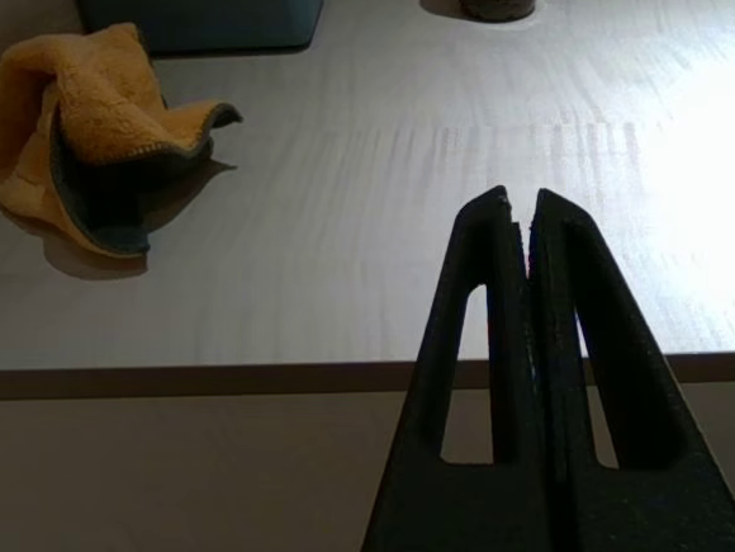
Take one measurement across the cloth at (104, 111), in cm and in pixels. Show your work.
True size ~ 12.1 cm
Opposite edges: (29, 217), (145, 54)
Size in the image = sqrt((145 - 29)**2 + (217 - 54)**2) = 200 px
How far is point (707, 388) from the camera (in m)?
0.378
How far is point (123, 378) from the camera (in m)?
0.373
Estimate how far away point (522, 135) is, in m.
0.517
